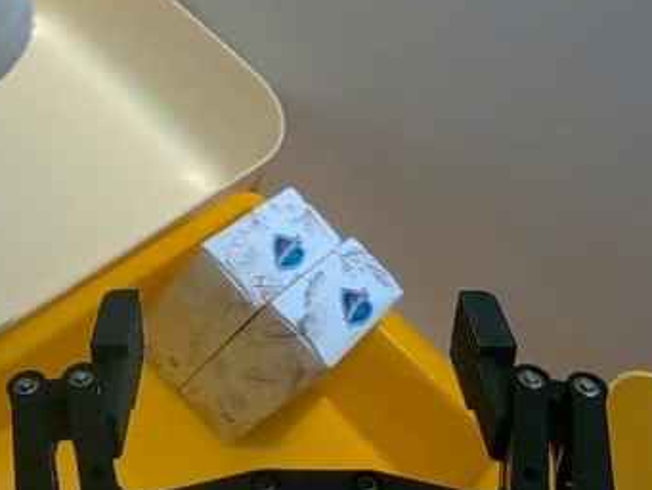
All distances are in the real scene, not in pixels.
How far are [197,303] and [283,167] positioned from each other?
0.471 ft

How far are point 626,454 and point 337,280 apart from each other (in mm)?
166

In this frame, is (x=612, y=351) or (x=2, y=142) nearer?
(x=612, y=351)

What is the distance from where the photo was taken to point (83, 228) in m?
0.409

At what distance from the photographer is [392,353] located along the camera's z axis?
14.29 inches

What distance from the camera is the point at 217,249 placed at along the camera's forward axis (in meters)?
0.303

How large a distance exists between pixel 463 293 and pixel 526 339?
231mm

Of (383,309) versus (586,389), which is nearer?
(586,389)

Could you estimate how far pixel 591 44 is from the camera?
1.008 ft

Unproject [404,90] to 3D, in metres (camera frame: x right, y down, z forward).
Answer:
(0.038, -0.076, 0.371)

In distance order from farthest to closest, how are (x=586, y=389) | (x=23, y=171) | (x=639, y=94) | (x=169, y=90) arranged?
(x=169, y=90) > (x=23, y=171) > (x=639, y=94) > (x=586, y=389)

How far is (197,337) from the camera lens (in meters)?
0.336

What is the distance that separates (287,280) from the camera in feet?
1.032

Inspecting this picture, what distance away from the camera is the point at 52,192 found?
1.358ft

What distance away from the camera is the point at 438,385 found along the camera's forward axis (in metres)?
0.357

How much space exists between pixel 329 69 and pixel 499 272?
135 millimetres

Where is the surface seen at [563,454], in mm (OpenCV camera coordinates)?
(43, 38, 148)

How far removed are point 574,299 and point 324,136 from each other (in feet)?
0.499

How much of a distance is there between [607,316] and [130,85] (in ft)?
1.011

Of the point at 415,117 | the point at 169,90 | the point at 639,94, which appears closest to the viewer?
the point at 639,94

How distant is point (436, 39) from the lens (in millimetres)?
347

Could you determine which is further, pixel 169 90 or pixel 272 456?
pixel 169 90

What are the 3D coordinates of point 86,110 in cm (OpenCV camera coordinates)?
(-15.1, -8.5, 45.7)
